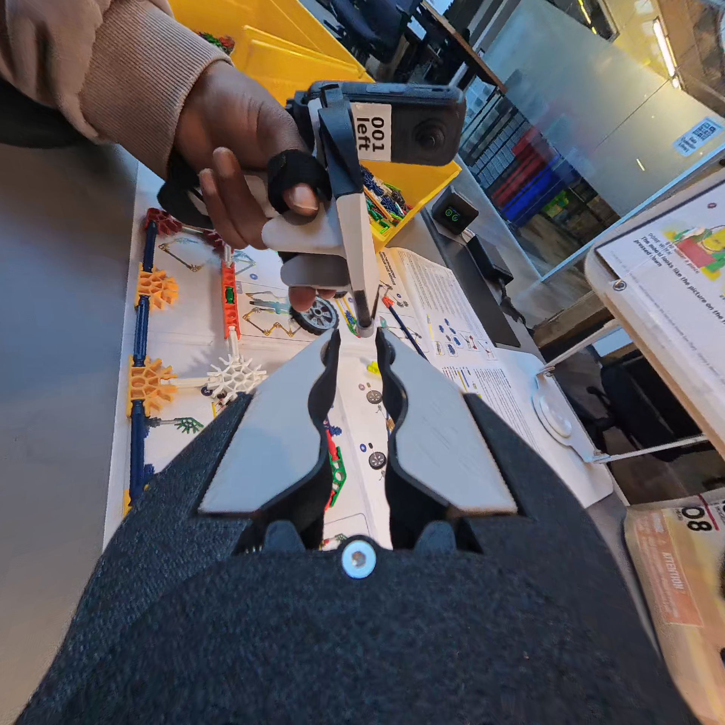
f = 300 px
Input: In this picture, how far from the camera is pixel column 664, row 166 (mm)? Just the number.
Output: 3137
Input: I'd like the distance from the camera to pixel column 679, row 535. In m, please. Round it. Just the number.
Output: 0.35
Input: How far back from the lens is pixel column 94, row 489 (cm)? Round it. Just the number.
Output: 14
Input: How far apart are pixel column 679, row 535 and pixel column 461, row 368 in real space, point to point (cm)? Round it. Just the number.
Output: 31
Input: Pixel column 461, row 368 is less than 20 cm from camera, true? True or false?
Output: false
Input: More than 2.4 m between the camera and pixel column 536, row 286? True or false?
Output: true
